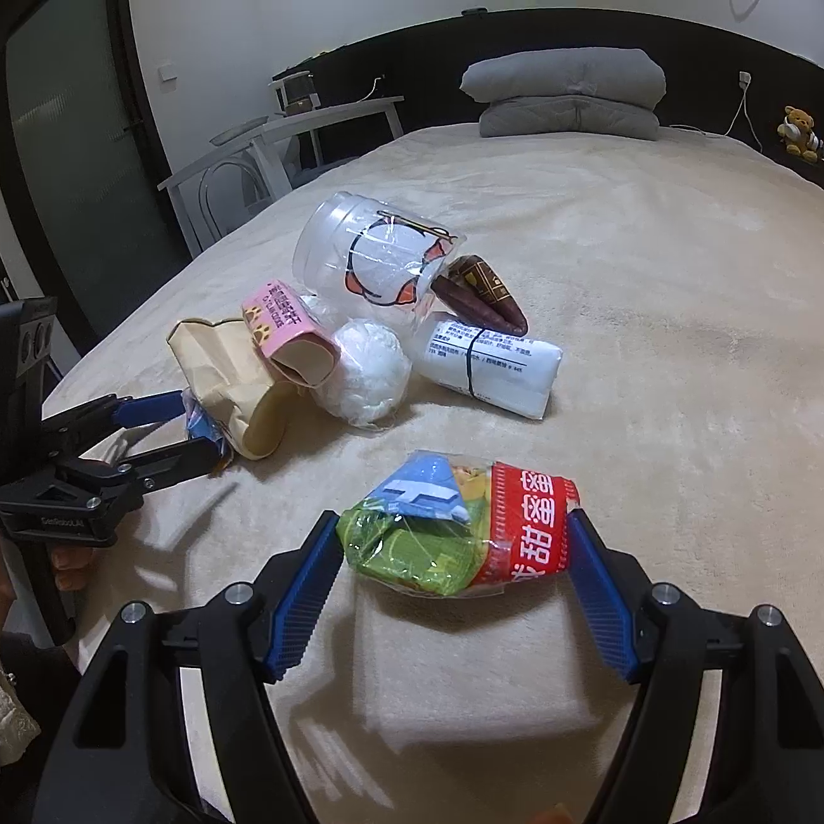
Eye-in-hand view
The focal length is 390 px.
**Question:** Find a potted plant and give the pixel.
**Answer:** No potted plant in this image

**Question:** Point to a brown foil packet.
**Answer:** (487, 295)

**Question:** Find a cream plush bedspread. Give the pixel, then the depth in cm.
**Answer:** (675, 267), 25.5 cm

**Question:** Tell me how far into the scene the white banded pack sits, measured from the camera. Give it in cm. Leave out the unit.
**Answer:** 17.4

